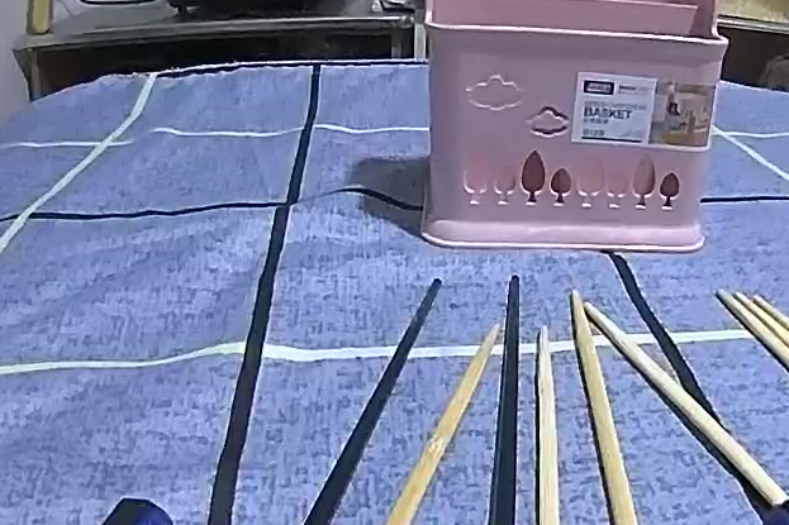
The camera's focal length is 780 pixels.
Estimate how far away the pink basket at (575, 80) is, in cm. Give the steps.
Physical size ≈ 13.7 cm
Edge pixels: (429, 100), (711, 105)
Size in pixels = √((711 − 429)² + (105 − 100)²) = 282 px
Distance from the camera = focal length × physical size / size in pixels = 780 × 13.7 / 282 = 37.9 cm
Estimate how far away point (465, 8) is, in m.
0.38
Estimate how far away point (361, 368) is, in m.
0.28
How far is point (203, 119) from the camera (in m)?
0.58
